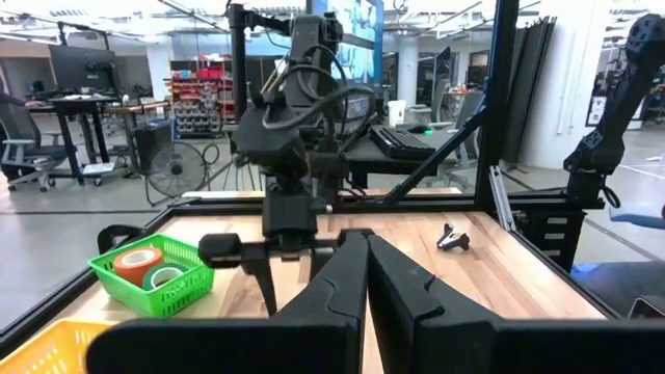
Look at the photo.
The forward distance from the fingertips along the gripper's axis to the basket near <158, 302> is 24.4 cm.
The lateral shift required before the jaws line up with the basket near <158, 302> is 23.1 cm left.
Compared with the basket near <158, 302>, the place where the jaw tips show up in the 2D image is higher.
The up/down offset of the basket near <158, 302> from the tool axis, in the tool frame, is 21.8 cm down.
